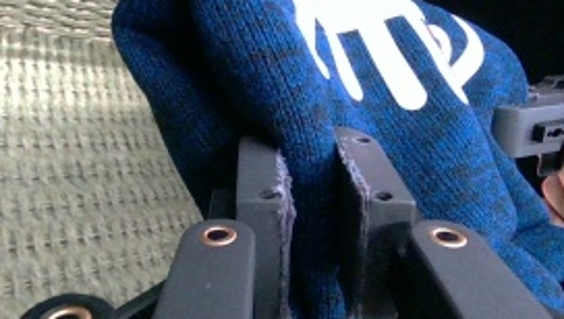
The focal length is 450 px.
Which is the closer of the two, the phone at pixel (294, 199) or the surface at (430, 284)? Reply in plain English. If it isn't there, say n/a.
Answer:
n/a
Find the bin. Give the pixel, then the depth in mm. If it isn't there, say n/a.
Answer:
n/a
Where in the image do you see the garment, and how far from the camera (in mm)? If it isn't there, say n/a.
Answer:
(365, 85), 146 millimeters
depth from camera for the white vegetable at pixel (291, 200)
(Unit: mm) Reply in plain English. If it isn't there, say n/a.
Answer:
n/a
